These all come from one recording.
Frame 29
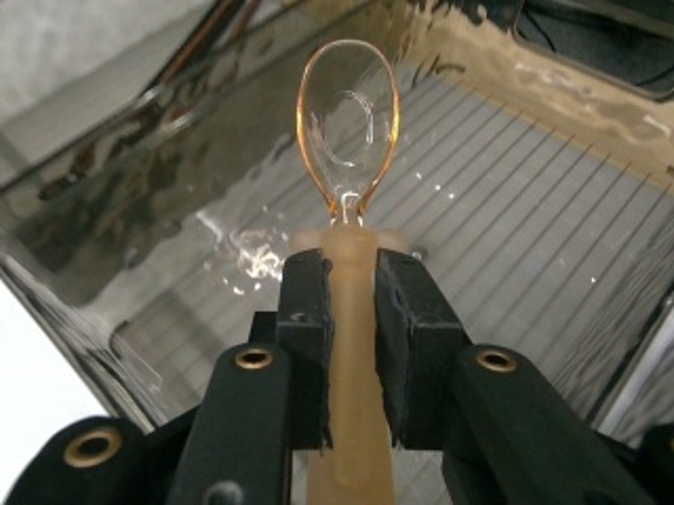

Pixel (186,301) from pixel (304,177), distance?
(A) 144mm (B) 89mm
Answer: (B) 89mm
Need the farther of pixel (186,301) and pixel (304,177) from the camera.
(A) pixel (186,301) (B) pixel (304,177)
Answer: (B) pixel (304,177)
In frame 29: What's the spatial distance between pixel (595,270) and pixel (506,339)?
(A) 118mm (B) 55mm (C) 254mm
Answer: (B) 55mm
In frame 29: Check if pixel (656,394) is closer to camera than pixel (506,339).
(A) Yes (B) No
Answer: (A) Yes
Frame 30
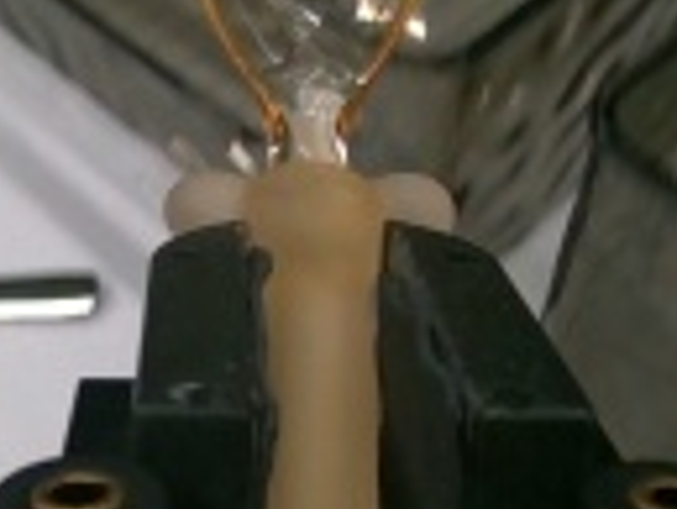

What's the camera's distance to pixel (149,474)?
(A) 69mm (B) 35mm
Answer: (A) 69mm
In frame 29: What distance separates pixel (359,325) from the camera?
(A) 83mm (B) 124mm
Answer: (A) 83mm
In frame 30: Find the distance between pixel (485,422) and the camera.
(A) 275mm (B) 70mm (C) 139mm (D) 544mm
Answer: (B) 70mm
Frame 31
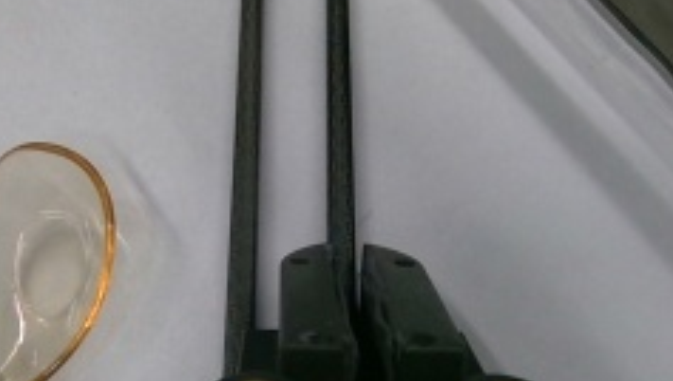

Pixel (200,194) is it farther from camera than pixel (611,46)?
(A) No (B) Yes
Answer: (A) No
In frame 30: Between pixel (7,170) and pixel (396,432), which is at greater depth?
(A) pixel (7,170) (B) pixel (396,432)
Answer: (A) pixel (7,170)
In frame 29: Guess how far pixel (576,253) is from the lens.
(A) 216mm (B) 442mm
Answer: (A) 216mm
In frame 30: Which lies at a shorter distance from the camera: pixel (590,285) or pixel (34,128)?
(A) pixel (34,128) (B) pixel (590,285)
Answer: (B) pixel (590,285)
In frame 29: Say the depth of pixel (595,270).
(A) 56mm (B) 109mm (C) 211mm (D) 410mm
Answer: (C) 211mm
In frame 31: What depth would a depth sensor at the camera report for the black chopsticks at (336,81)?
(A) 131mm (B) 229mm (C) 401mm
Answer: (A) 131mm
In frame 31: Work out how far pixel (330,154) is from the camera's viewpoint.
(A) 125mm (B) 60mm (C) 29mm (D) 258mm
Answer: (A) 125mm
